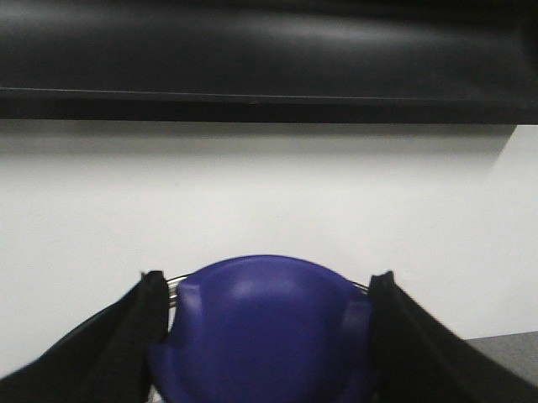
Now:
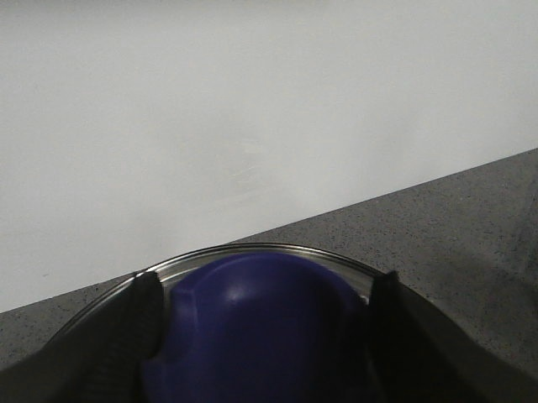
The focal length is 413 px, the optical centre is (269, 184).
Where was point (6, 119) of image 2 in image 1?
[254, 239]
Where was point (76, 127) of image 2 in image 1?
[292, 249]
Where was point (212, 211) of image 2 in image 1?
hidden
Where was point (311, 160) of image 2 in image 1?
[454, 296]
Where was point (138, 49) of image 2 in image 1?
[344, 203]
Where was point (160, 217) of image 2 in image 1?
hidden
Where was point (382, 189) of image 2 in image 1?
[515, 332]
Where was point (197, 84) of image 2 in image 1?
[378, 228]
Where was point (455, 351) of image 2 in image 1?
on the gripper
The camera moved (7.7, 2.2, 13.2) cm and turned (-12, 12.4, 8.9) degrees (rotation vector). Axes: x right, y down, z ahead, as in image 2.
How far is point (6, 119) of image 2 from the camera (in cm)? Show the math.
In image 1: (254, 239)
Lens distortion: small
Corrected for the turn = (254, 239) rotated by (12, -12.4, -8.9) degrees = (165, 161)
Parallax in x = 165 − 6 = 159 px
Pixels from centre = 165 − 269 = -104 px
Depth = (focal length × move right − pixels from centre × move ahead) / parallax = (413 × 7.7 − (-104) × 13.2) / 159 = (3180.1 − (-1372.8)) / 159 = 4552.9 / 159 = 28.6 cm
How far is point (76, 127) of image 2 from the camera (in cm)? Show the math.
In image 1: (292, 249)
Lens distortion: small
Corrected for the turn = (292, 249) rotated by (12, -12.4, -8.9) degrees = (205, 165)
Parallax in x = 205 − 76 = 129 px
Pixels from centre = 205 − 269 = -64 px
Depth = (focal length × move right − pixels from centre × move ahead) / parallax = (413 × 7.7 − (-64) × 13.2) / 129 = (3180.1 − (-844.8)) / 129 = 4024.9 / 129 = 31.2 cm
